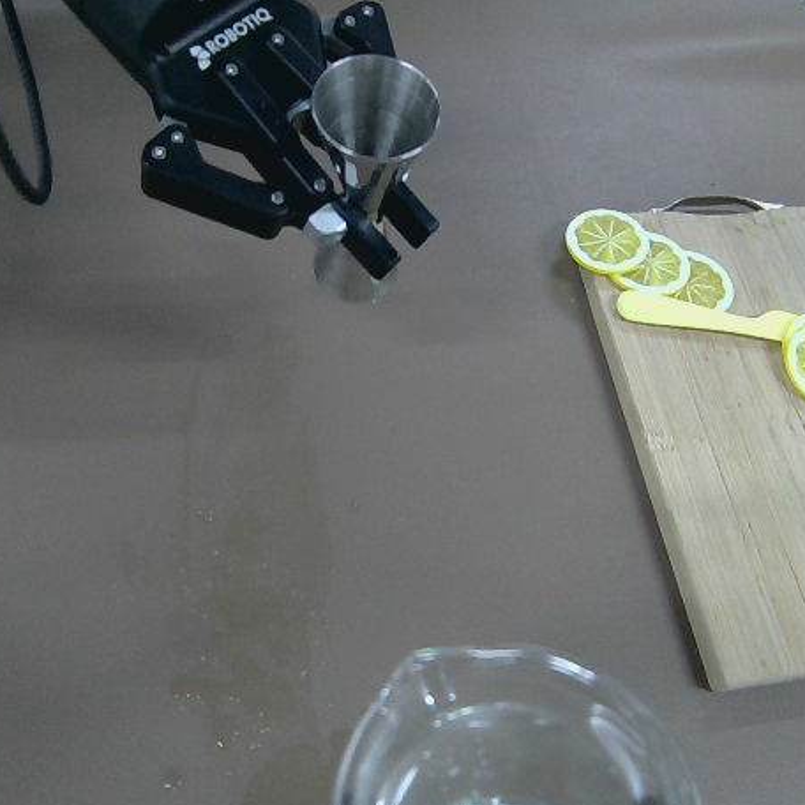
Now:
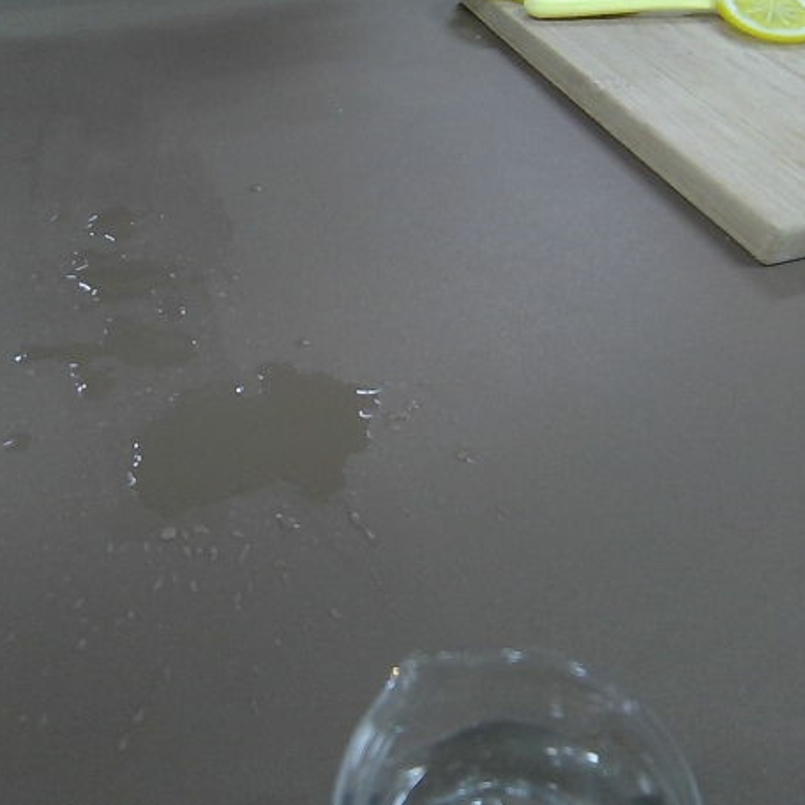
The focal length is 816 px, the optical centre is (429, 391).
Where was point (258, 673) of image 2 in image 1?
out of view
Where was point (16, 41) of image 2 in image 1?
[175, 228]
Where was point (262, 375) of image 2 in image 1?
[334, 742]
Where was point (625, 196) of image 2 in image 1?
[634, 578]
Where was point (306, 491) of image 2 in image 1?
out of view
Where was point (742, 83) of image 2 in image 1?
[767, 465]
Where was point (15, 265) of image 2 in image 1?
[172, 576]
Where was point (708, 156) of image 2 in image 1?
[706, 571]
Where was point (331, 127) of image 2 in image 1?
[424, 429]
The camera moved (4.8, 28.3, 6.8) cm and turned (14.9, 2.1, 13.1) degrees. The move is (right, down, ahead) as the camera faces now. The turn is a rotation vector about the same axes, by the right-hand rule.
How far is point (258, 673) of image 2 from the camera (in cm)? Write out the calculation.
Match in image 1: out of view, so can't triangulate
Depth ≈ 19.9 cm
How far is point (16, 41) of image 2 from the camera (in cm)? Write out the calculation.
Match in image 1: (175, 228)
Lens distortion: small
With the camera's turn undone = (175, 228) rotated by (-14.9, -2.1, -13.1) degrees = (138, 505)
Disparity in y = 505 - 41 = 464 px
Pixels from centre = 505 - 391 = 114 px
Depth = (focal length * move down - pixels from centre * move ahead) / disparity = (816 * 28.3 - 114 * 6.8) / 464 = (23092.8 - 775.2) / 464 = 22317.6 / 464 = 48.1 cm
